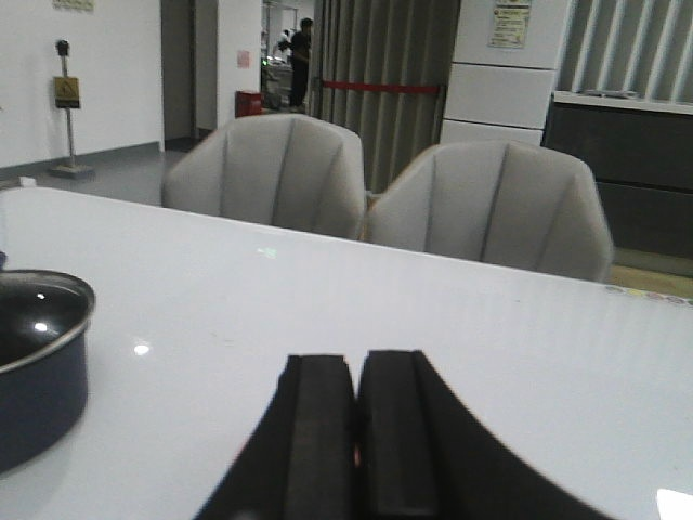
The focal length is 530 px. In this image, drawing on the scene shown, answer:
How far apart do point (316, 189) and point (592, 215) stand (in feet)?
1.890

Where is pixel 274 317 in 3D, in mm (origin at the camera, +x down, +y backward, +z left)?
(86, -650, 84)

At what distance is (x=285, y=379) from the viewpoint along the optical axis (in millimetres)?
103

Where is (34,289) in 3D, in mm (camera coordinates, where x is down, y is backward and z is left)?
(38, -489, 281)

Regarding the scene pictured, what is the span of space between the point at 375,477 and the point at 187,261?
753 mm

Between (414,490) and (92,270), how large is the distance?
75.3 cm

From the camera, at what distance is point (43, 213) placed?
949 mm

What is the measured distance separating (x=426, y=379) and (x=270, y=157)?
1217mm

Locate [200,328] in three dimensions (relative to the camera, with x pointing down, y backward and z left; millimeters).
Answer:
(93, -611, 163)

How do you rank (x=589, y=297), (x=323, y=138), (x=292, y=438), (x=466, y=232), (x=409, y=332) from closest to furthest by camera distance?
(x=292, y=438), (x=409, y=332), (x=589, y=297), (x=466, y=232), (x=323, y=138)

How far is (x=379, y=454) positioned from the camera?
0.085m

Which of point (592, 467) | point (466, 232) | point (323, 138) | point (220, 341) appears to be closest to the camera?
point (592, 467)

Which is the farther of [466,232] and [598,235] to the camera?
[466,232]

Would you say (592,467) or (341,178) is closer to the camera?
(592,467)

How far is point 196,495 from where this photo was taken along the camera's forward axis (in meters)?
0.384

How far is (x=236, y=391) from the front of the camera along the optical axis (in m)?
0.502

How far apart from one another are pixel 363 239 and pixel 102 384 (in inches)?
27.92

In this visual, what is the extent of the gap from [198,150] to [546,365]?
934mm

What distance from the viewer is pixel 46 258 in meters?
0.771

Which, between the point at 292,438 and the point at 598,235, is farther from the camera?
the point at 598,235

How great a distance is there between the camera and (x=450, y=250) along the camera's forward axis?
1170 mm

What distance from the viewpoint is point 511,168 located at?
1143mm

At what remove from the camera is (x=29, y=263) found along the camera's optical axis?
0.747 m
